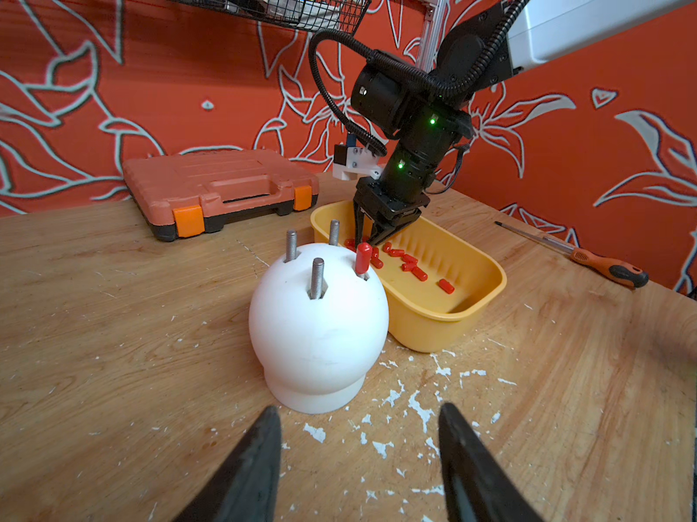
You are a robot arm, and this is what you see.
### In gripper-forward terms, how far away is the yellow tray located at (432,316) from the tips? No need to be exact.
15 centimeters

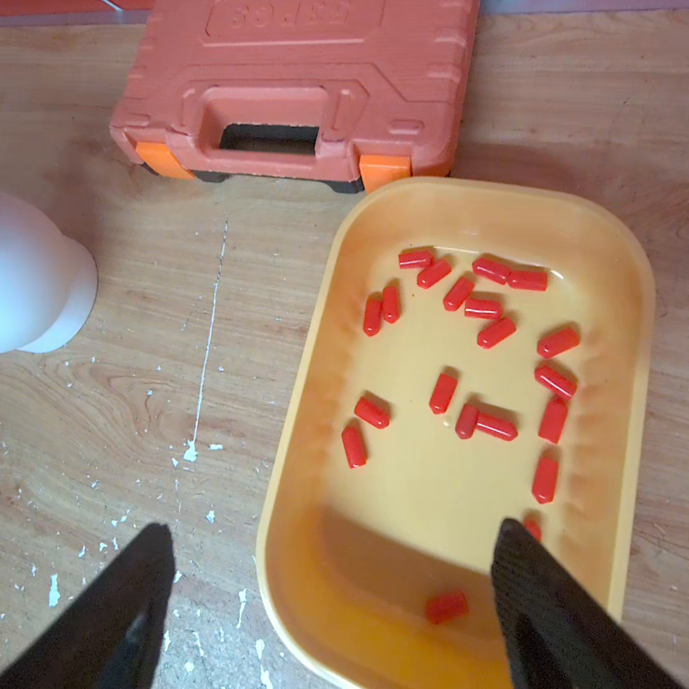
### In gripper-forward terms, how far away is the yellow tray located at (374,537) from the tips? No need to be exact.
12 centimeters

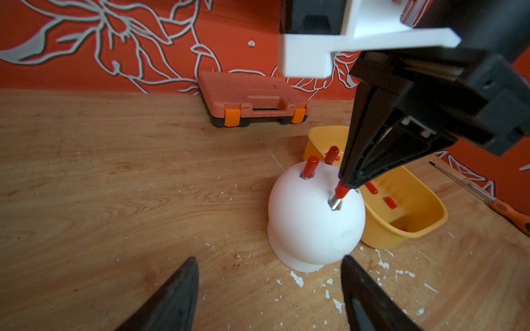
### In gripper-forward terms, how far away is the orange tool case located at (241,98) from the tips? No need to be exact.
38 centimeters

